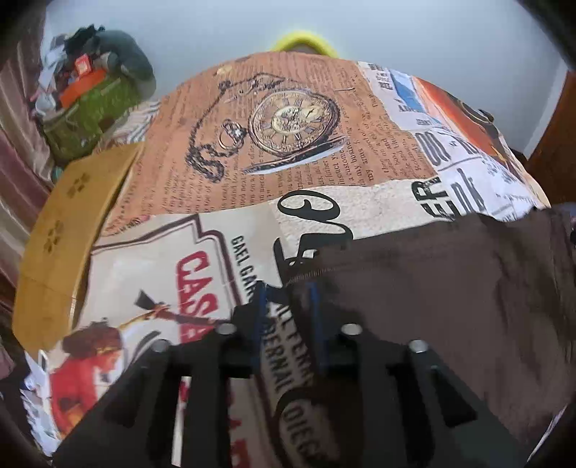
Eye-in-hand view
Checking the spot at (198, 280) against the spot at (413, 90), the farther from the camera turns out to be the spot at (413, 90).
The distance between the lens and the spot at (130, 252) is 23.7 cm.
The estimated depth of the spot at (203, 172) from the camera is 30.1 cm.
From the look of it, the spot at (297, 151) is 30.2 cm from the camera.
Taking depth into account, the spot at (113, 302) and the spot at (198, 280) are 12.1 cm apart.
Depth-wise, of the spot at (113, 302) and the spot at (267, 350), the nearer is the spot at (267, 350).
